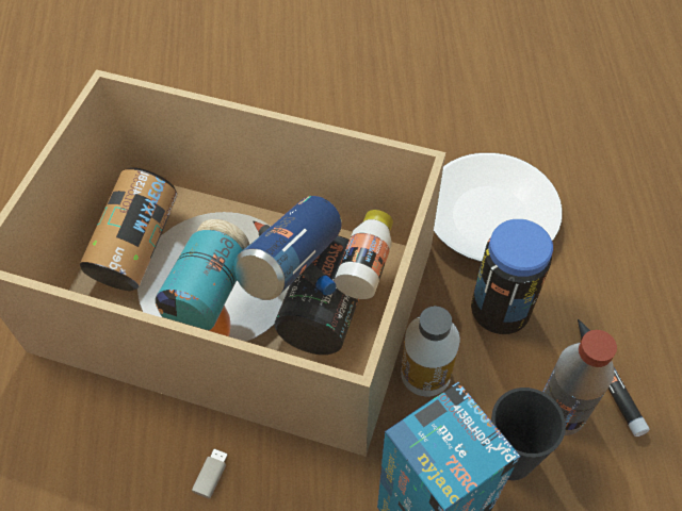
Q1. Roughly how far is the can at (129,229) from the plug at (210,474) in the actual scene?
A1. 26.7cm

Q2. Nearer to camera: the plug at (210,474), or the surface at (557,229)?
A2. the plug at (210,474)

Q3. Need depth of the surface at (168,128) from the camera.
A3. 90.1cm

